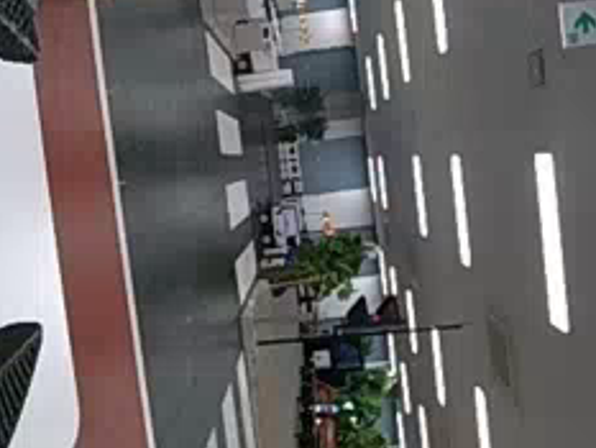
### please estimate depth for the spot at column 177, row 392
3.95 meters

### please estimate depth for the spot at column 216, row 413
4.95 meters

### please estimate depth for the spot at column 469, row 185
6.02 meters

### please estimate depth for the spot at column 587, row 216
3.51 meters

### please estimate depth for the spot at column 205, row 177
5.63 meters

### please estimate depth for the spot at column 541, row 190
4.02 meters

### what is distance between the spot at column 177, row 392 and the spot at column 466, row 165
3.86 meters

